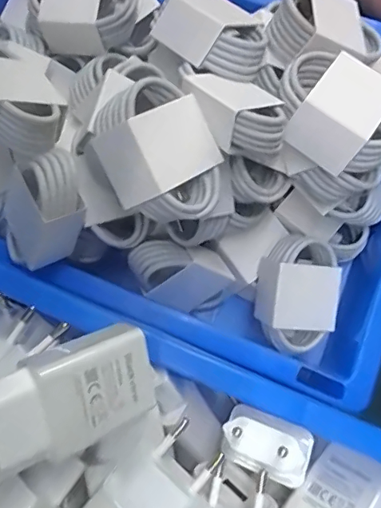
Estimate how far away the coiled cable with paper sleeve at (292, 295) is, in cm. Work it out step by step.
Edges: (298, 234), (298, 356)
True size ≈ 6.7 cm
Size in the image = 356 − 234 = 122 px
Focal length ≈ 490 px
Distance = focal length × true size ÷ size in the image = 490 × 6.7 ÷ 122 = 26.9 cm
